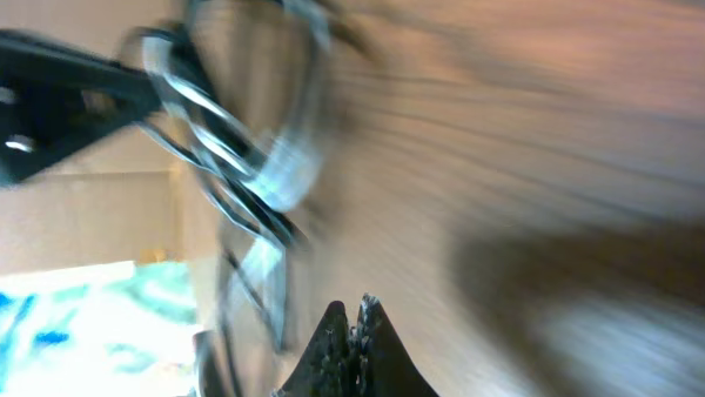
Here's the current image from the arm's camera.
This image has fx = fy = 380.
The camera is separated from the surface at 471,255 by 0.094 m.
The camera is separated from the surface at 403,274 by 0.118 m.
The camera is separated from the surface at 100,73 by 0.169 m.
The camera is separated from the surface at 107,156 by 0.762 m.
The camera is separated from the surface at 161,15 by 0.669 m.
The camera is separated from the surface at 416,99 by 0.107 m.
